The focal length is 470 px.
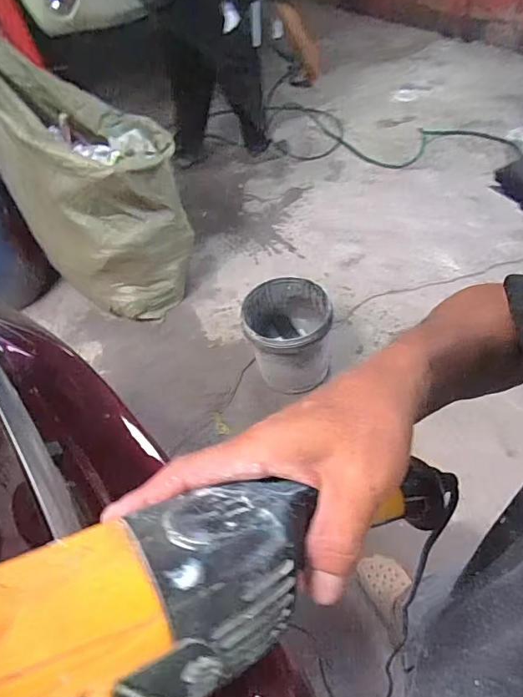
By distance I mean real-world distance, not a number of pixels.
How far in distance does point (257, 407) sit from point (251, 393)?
0.210 ft

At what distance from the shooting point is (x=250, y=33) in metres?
2.32

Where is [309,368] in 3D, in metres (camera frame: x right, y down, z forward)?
(0.163, 0.069, 1.584)

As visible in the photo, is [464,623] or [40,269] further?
[40,269]

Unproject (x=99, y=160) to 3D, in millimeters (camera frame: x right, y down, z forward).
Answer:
(-557, -644, 1670)

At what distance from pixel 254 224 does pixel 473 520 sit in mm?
1622

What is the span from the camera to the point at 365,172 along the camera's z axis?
2492 millimetres

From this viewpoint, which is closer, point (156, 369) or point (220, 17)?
point (156, 369)

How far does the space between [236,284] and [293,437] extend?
73.11 inches

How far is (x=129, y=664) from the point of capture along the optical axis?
16.1 cm

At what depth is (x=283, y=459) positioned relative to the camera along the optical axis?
22.1 cm

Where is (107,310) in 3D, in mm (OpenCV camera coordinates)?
(-646, -155, 2009)

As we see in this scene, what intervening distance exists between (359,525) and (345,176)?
2.53 m

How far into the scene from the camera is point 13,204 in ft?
5.47

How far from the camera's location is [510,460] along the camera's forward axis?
140.4 centimetres

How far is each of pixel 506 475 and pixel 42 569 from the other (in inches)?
59.31

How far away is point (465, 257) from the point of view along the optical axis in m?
2.00

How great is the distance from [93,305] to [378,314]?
1181 millimetres

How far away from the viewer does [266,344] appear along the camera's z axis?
4.717 ft

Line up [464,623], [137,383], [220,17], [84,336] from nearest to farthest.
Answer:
[464,623] → [137,383] → [84,336] → [220,17]

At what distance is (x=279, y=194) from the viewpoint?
2.47 meters

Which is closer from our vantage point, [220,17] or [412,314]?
[412,314]

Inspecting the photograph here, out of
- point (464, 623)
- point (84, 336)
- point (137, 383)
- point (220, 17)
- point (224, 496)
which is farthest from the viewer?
point (220, 17)
